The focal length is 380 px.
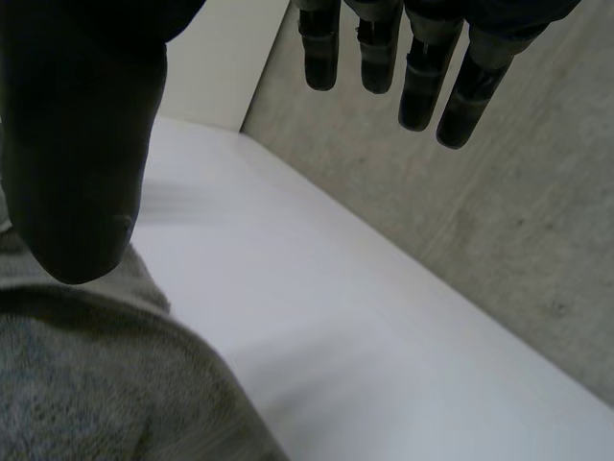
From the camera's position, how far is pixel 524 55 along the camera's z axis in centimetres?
57.6

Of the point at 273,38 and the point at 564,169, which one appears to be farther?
the point at 273,38

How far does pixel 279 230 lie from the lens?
552mm

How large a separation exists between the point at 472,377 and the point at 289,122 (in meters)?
0.66

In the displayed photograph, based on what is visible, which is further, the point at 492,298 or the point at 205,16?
the point at 205,16

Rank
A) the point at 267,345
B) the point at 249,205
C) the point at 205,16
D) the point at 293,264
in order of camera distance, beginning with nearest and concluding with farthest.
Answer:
the point at 267,345, the point at 293,264, the point at 249,205, the point at 205,16

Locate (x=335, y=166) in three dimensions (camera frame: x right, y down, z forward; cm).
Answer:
(6.7, -12.9, 80.8)

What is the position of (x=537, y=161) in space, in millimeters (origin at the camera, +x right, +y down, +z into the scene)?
(355, -99, 568)

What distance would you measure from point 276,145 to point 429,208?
0.41 m

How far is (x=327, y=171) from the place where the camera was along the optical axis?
82.1cm

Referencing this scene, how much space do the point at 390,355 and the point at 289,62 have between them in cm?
72.3

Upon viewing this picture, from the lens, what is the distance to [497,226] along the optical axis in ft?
1.99

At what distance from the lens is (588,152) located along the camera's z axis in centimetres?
52.9

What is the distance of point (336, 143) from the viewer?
2.640 feet

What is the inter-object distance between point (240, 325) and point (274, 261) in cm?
13.6

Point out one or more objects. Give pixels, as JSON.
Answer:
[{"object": "towel", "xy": [87, 375]}]

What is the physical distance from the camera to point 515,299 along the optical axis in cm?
59.3

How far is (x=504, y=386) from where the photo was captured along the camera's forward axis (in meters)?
0.45
